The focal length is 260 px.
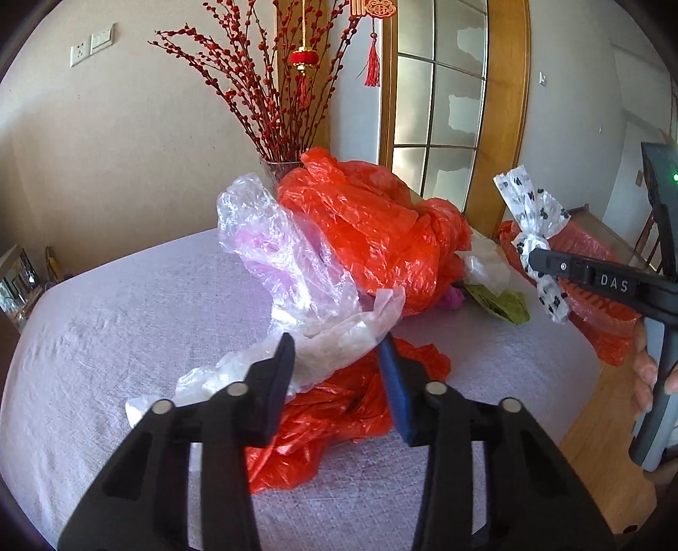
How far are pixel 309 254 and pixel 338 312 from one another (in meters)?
0.040

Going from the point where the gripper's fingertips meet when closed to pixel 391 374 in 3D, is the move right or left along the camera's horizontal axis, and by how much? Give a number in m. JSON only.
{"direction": "right", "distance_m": 0.020}

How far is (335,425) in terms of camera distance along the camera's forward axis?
0.105 m

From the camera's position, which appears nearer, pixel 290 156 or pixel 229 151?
pixel 290 156

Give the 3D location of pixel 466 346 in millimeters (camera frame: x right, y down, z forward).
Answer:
(102, 55, 183)

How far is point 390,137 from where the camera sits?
845 mm

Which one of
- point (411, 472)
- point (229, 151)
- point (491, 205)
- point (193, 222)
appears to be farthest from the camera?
point (491, 205)

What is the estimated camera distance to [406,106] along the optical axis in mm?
1082

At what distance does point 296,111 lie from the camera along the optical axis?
0.398m

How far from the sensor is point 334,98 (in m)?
0.704

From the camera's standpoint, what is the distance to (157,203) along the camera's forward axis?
0.680 meters

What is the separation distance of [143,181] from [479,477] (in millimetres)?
964

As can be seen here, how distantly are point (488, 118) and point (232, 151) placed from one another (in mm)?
1507

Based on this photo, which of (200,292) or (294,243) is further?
(200,292)

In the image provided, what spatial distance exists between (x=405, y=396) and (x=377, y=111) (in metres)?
0.954

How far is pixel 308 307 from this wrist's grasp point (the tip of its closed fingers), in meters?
0.044

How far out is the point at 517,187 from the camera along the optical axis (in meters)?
0.179

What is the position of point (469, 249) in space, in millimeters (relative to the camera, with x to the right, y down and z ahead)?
(106, -23, 189)

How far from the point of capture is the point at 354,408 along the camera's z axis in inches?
4.55

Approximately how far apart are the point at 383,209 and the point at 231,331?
0.149 meters

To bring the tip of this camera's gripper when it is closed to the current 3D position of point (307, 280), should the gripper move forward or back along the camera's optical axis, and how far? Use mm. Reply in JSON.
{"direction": "forward", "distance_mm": 35}

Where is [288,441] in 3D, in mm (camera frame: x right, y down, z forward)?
(-22, 74, 99)

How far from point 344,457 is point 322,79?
878 mm

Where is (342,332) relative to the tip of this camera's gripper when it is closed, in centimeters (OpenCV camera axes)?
(0.2, -1.0, -1.3)

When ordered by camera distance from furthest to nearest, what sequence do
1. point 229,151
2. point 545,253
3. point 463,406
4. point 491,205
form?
point 491,205
point 229,151
point 545,253
point 463,406

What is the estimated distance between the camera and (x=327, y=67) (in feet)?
2.011

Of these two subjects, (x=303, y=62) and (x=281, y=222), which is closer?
(x=281, y=222)
